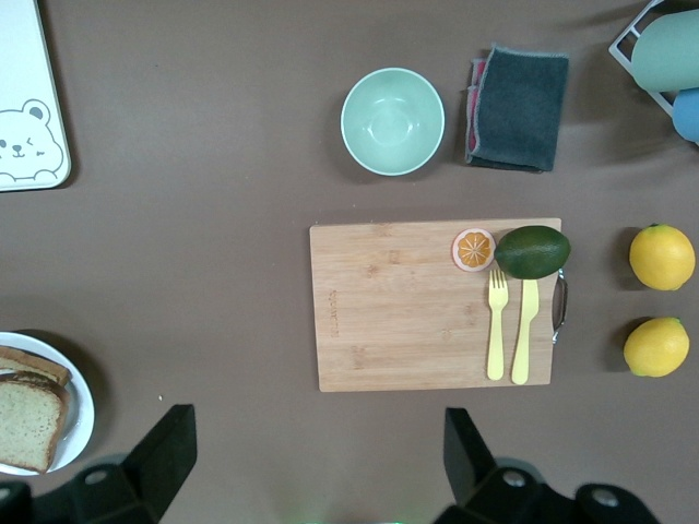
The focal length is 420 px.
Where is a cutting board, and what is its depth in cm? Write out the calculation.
Location: (438, 306)
Endpoints: (435, 222), (439, 389)
Span in the image = sqrt((439 - 435)**2 + (389 - 222)**2) = 167 px
Actual span ~ 23.7 cm
Distance from the camera = focal length * actual span / span in the image = 420 * 23.7 / 167 = 59.6 cm
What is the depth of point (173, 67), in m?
0.53
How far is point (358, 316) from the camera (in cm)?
57.7
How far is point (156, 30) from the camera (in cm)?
52.1
